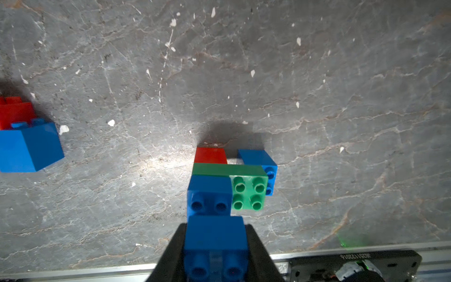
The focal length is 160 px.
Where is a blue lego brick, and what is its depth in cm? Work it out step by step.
Pixel: (215, 249)
Opposite edges: (184, 248), (248, 248)
Apparent size = 248 - 184 = 64 px
True size ≈ 2.9 cm
Distance from the camera = focal length * true size / apparent size = 160 * 2.9 / 64 = 7.2 cm
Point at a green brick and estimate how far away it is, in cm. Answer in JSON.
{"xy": [248, 176], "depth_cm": 12.8}
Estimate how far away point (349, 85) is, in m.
0.17
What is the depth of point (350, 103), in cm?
17.4
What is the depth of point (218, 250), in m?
0.07
